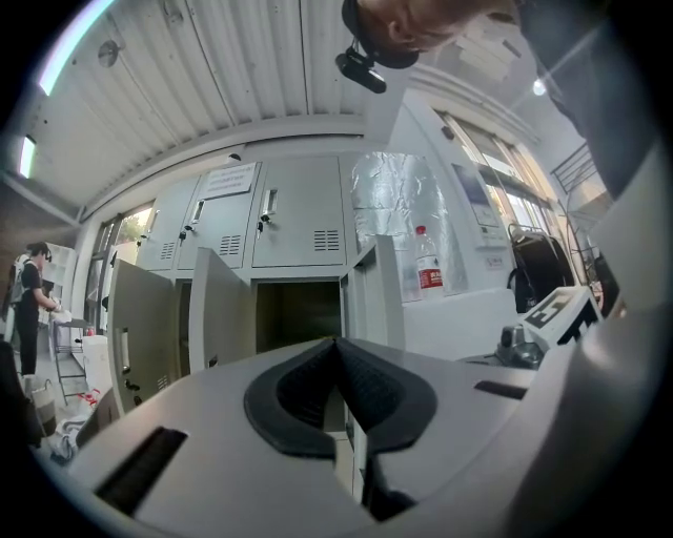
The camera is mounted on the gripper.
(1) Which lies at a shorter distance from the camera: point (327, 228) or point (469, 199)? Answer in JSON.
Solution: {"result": "point (327, 228)"}
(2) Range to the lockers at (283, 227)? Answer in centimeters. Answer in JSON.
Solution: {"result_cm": 44.1}
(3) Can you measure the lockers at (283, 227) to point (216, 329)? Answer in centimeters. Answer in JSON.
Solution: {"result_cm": 32.5}
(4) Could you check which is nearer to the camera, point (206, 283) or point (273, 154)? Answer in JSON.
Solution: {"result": "point (206, 283)"}
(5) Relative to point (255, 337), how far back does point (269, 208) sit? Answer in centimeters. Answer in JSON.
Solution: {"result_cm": 10.1}
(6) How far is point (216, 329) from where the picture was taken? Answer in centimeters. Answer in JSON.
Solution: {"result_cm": 18.7}
